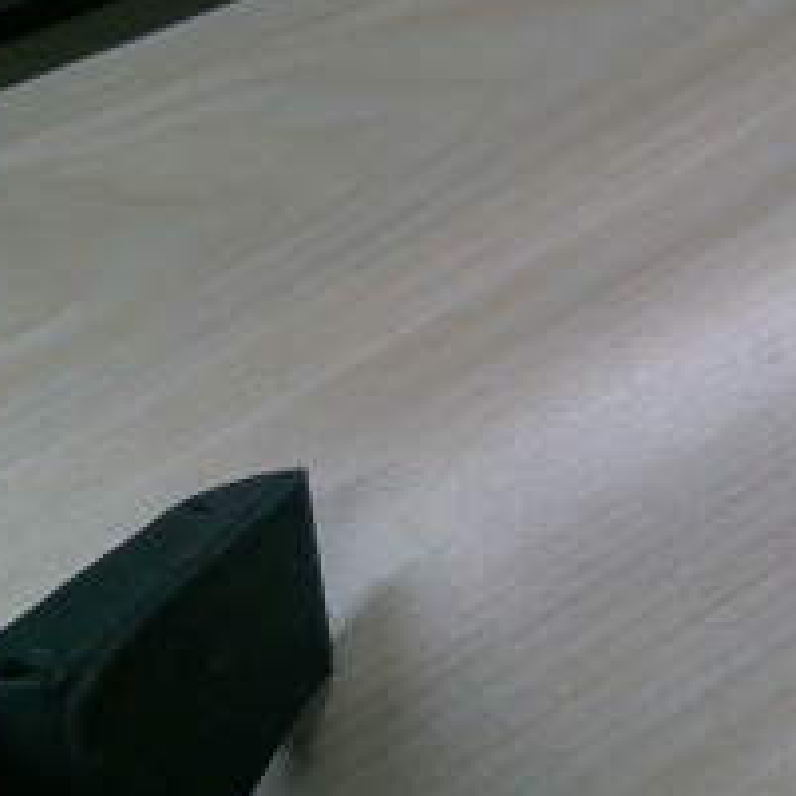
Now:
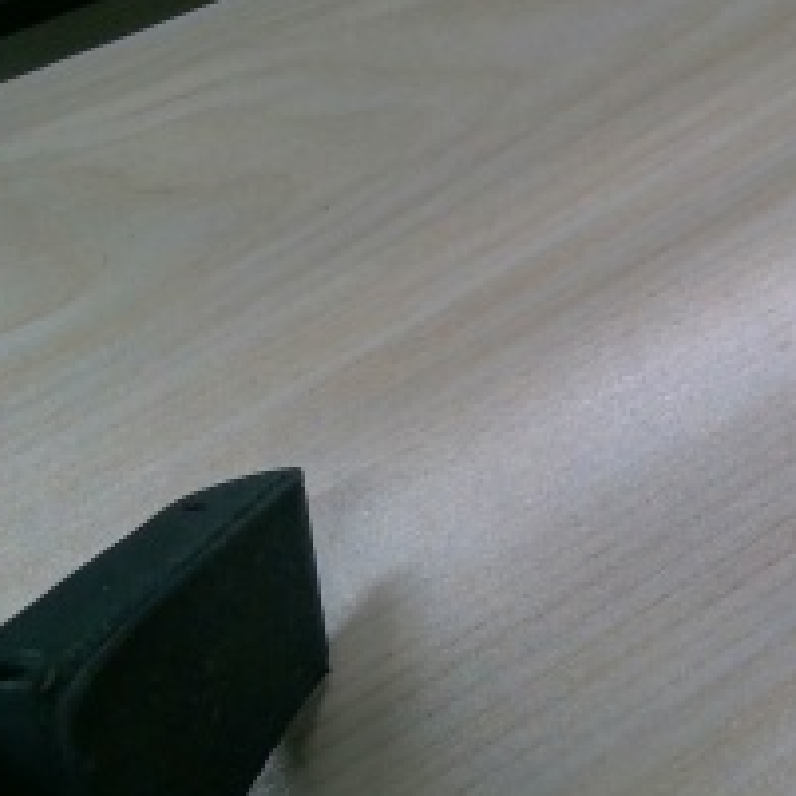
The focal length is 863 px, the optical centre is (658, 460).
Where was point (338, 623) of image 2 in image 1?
[333, 632]
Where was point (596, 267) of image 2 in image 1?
[585, 279]
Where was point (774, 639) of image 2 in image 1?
[760, 656]
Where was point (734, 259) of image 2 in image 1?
[724, 271]
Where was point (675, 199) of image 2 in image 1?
[665, 211]
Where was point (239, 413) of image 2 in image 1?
[226, 426]
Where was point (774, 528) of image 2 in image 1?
[761, 543]
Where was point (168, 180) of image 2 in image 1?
[158, 191]
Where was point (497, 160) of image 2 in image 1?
[487, 171]
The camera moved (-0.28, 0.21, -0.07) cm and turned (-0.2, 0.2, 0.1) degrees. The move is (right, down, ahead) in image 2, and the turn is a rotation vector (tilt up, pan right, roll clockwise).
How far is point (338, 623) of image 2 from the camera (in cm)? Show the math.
Match in image 1: (333, 632)
Lens distortion: small
Without the rotation = (333, 632) rotated by (0.2, -0.2, -0.1) degrees = (330, 630)
Parallax in x = 330 − 338 = -8 px, too small to triangulate
Depth by eye ≈ 14.0 cm
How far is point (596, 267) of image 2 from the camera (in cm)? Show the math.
Match in image 1: (585, 279)
Lens distortion: small
Without the rotation = (585, 279) rotated by (0.2, -0.2, -0.1) degrees = (582, 276)
Parallax in x = 582 − 596 = -14 px
Pixels from centre = 582 − 658 = -76 px
Depth = (focal length × move right − pixels from centre × move ahead) ÷ parallax = (863 × (-0.28) − (-76) × (-0.07)) ÷ (-14) = (-241.64 − 5.32) ÷ (-14) = -246.96 ÷ (-14) = 17.6 cm
